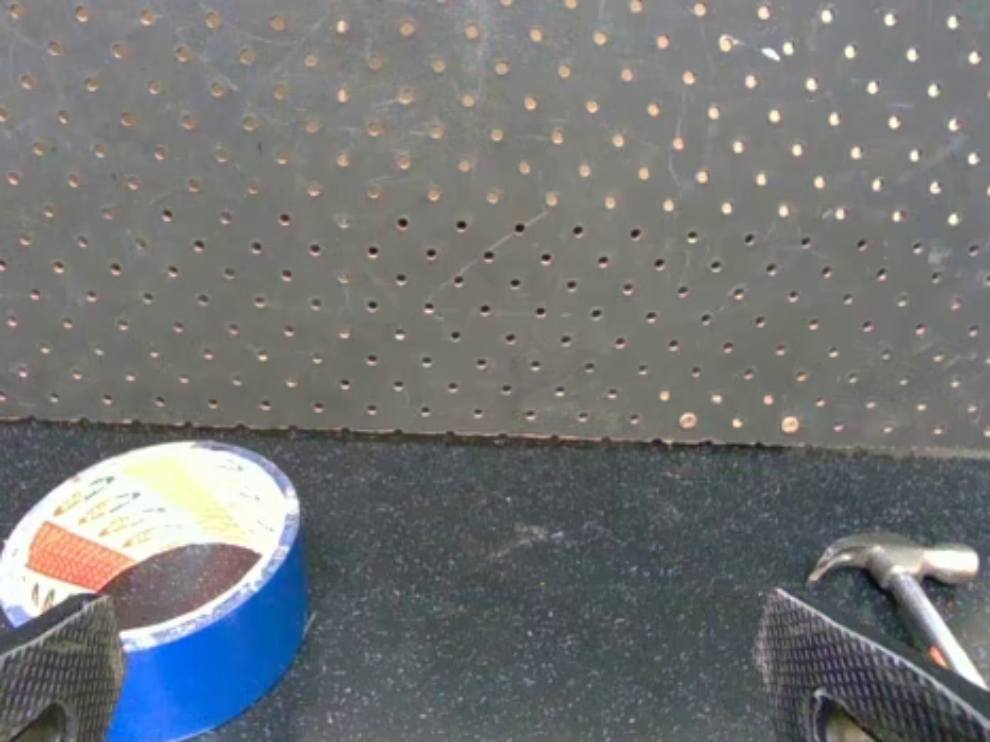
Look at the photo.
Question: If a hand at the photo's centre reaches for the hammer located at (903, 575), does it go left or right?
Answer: right

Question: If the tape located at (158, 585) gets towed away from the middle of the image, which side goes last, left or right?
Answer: right

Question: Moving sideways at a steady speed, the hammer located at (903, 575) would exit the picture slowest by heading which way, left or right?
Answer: left

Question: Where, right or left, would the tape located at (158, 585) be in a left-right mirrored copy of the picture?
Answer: right

